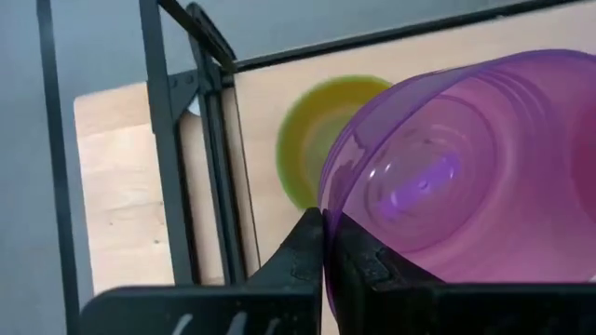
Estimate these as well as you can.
the lime green bowl located at <312, 140> distance to camera (cm) = 23.6
pixel <30, 173> behind pixel <155, 225> (depth) (cm) = 98.6
pixel <221, 156> depth from viewpoint (cm) = 31.5
